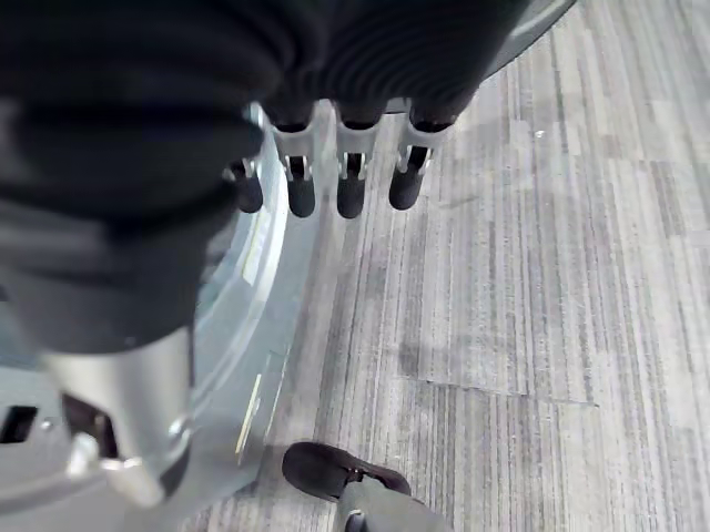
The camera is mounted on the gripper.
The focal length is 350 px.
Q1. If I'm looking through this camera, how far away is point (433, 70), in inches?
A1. ~2.9 in.

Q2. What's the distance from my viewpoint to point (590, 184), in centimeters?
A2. ~67.2 cm.

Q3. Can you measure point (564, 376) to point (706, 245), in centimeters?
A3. ~37.1 cm.

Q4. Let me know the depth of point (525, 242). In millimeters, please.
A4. ~634 mm.

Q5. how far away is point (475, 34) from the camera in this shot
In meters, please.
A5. ~0.068 m.

